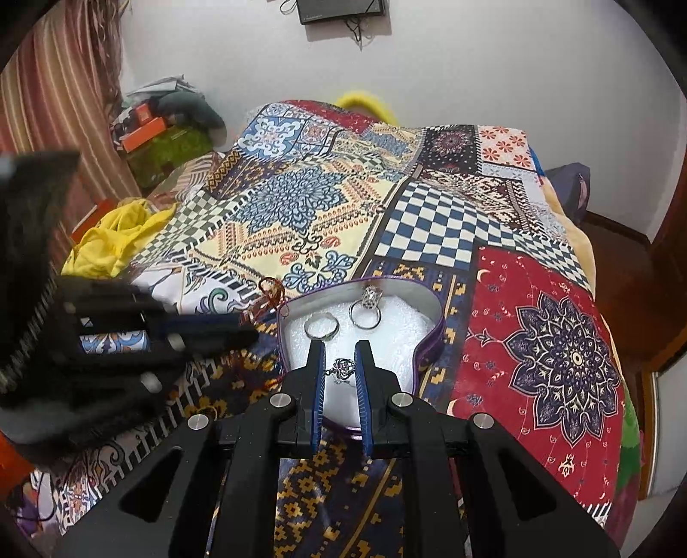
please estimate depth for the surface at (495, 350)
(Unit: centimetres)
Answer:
14.6 cm
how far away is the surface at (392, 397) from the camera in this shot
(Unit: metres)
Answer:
0.080 m
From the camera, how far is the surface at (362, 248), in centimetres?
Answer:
23.4 cm
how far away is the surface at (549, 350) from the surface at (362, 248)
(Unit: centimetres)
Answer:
17.6 cm
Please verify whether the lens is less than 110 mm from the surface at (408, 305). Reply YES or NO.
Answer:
NO
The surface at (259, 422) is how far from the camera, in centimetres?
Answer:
6.7 cm
